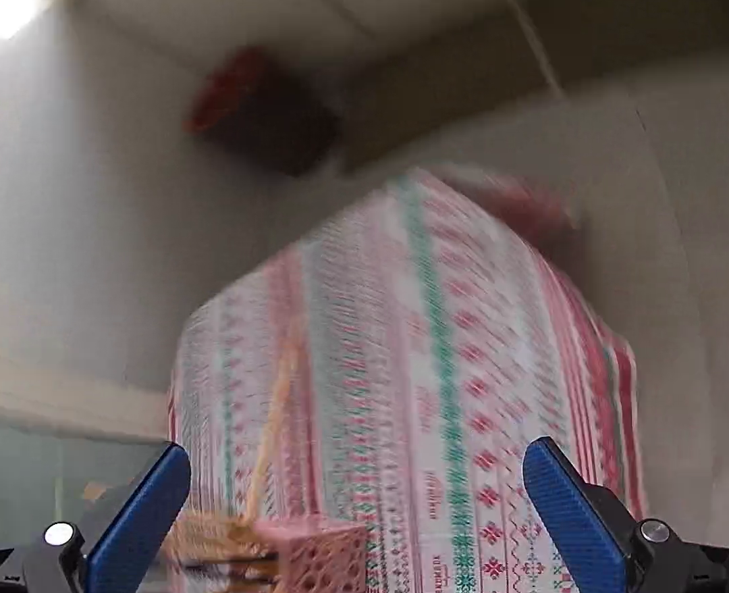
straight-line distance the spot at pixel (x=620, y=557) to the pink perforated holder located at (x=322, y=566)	0.294 m
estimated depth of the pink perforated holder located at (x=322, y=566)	0.283 m
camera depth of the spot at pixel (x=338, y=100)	1.055 m
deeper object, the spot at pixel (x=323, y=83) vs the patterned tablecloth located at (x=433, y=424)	The spot at pixel (x=323, y=83)
